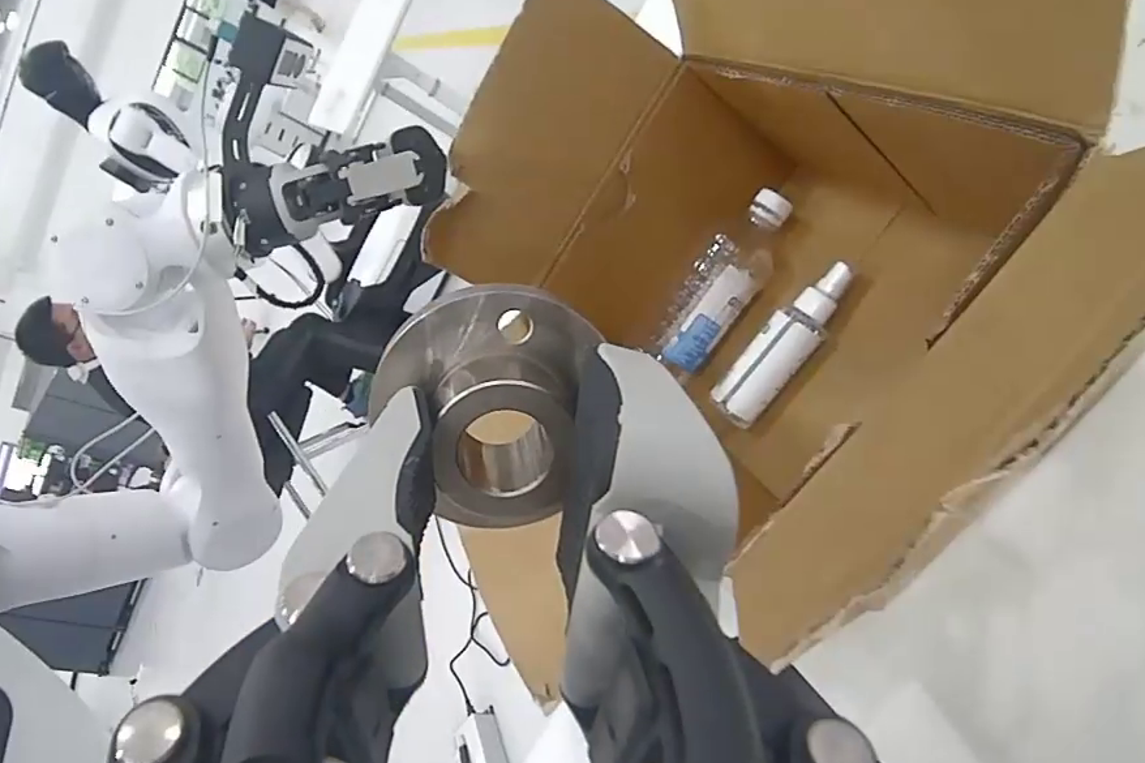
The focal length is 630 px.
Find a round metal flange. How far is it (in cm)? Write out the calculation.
Pixel: (494, 356)
Edges: (448, 519), (505, 286)
Apparent span = sqrt((505 - 448)^2 + (519 - 286)^2) = 240 px
Real span ≈ 5.0 cm
Distance from the camera = focal length * real span / apparent span = 630 * 5.0 / 240 = 13.1 cm
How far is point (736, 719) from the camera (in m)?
0.066
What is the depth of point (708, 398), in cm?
54.4
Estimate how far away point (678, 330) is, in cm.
54.0
